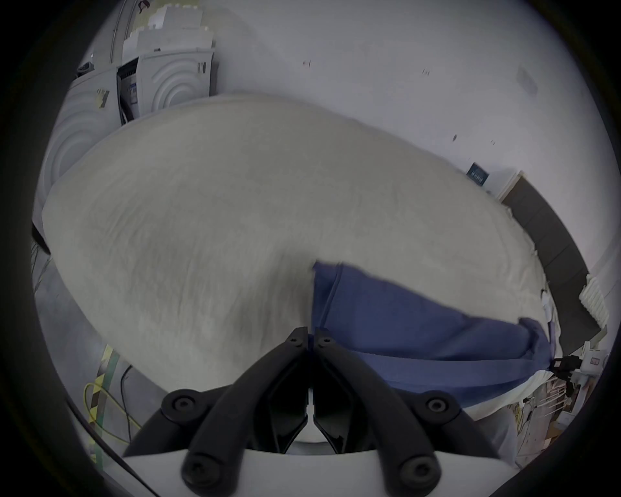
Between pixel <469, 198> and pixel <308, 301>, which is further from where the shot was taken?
pixel <469, 198>
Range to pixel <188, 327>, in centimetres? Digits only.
13.1
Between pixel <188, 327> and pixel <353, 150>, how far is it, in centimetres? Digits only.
49.5
